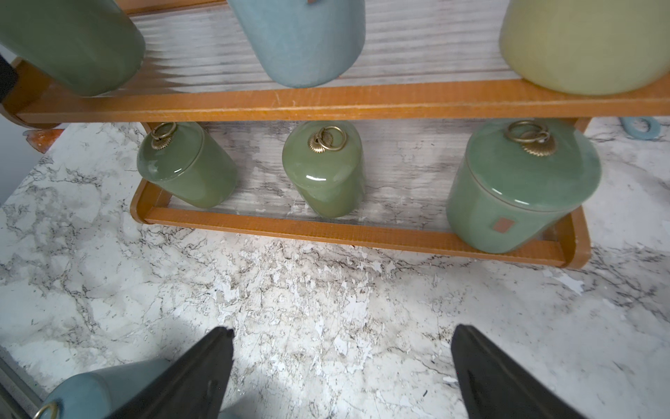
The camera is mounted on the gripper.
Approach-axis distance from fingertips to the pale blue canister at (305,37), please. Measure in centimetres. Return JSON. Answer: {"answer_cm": 8.6}
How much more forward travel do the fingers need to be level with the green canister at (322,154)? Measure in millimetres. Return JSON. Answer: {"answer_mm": 132}
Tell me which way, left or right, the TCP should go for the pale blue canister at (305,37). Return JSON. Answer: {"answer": "left"}
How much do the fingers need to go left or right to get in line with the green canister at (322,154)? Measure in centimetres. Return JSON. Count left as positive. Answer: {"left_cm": 1.4}
